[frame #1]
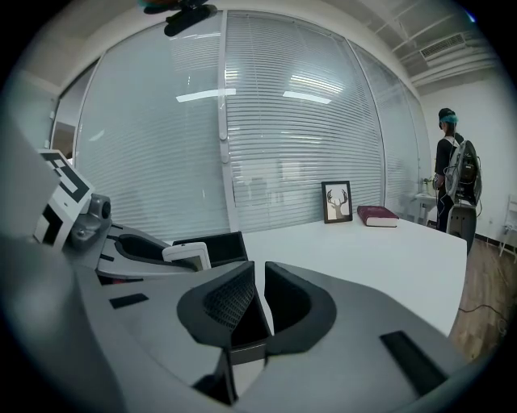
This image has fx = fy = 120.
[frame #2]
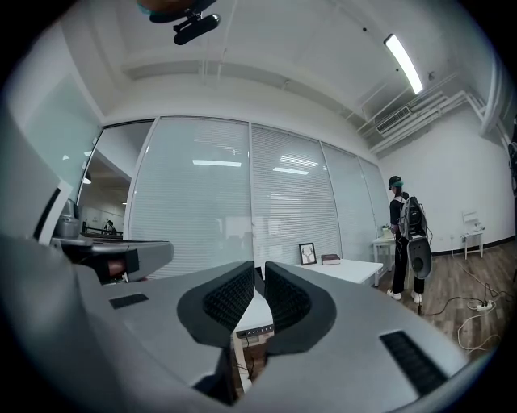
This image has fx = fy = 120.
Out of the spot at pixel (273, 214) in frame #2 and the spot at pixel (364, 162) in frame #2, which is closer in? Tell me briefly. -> The spot at pixel (273, 214) in frame #2, I think.
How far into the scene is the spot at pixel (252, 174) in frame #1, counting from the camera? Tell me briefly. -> Depth: 51.7cm.
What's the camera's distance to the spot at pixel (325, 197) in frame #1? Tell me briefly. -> Around 54.9cm.
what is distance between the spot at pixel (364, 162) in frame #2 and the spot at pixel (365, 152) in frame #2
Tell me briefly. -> That's roughly 44.6cm.
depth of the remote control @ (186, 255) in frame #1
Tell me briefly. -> It's about 12.1cm away.
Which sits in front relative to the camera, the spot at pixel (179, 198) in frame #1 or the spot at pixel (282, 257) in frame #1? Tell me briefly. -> It looks like the spot at pixel (282, 257) in frame #1 is nearer.
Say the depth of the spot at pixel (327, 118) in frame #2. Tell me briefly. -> 199.1cm from the camera.
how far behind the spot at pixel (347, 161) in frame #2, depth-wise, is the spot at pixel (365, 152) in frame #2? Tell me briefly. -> The spot at pixel (365, 152) in frame #2 is farther by 38.9cm.
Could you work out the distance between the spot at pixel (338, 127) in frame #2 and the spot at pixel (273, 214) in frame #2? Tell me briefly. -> I get 246.2cm.
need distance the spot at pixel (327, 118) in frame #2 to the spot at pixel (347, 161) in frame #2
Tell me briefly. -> About 104.6cm, straight-line.
